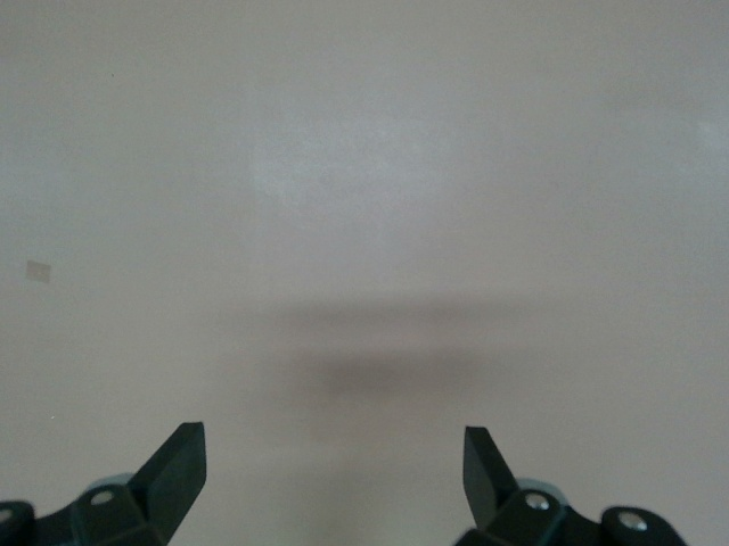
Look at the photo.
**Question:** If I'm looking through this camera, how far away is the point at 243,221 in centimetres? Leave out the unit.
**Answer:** 54.7

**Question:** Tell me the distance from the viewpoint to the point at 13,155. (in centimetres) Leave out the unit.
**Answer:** 53.5

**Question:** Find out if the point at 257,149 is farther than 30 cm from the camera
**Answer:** yes

